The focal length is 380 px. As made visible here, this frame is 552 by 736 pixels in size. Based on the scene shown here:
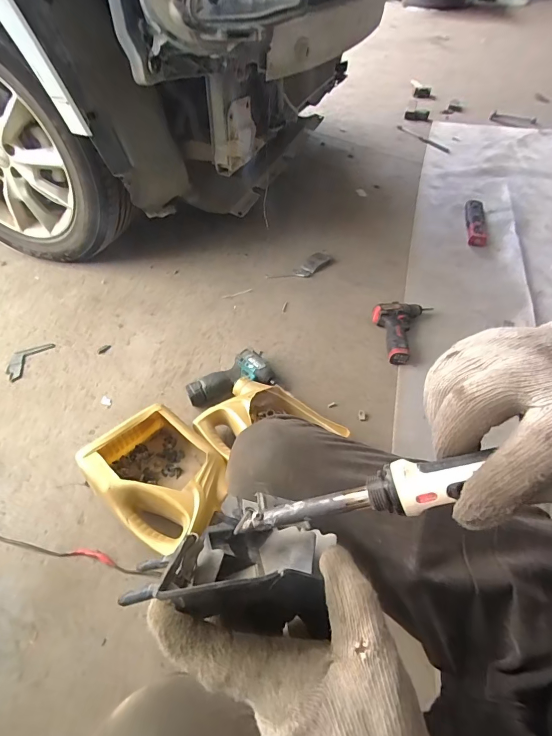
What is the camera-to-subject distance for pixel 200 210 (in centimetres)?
135.9

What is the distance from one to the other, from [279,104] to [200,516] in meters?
1.199

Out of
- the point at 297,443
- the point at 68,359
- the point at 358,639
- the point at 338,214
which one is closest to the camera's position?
the point at 358,639

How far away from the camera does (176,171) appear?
122.7 centimetres

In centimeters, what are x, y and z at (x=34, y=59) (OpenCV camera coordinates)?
(-51.1, -65.2, 79.7)

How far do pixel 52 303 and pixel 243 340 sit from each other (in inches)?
25.59

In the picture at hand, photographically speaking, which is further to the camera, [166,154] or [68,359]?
[166,154]

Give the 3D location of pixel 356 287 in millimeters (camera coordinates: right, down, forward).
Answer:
(262, -262, 1237)

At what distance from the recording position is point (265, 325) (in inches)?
43.56

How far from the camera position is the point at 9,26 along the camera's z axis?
0.762 meters

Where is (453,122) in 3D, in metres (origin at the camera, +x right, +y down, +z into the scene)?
(1.072, -1.484, 2.324)

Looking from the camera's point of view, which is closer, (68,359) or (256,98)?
(68,359)

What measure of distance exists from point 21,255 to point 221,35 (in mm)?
997

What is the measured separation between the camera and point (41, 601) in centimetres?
64.7

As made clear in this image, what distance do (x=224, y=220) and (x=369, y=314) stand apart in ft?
2.259

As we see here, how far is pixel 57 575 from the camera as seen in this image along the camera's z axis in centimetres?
67.4

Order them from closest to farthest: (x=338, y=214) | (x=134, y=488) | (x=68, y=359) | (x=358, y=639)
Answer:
(x=358, y=639) < (x=134, y=488) < (x=68, y=359) < (x=338, y=214)

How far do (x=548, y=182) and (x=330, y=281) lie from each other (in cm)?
124.2

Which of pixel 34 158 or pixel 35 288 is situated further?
pixel 35 288

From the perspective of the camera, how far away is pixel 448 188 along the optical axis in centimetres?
169.0

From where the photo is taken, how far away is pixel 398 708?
0.182 metres

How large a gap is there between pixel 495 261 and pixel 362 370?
2.393 feet

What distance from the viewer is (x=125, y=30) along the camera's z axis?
0.802 m
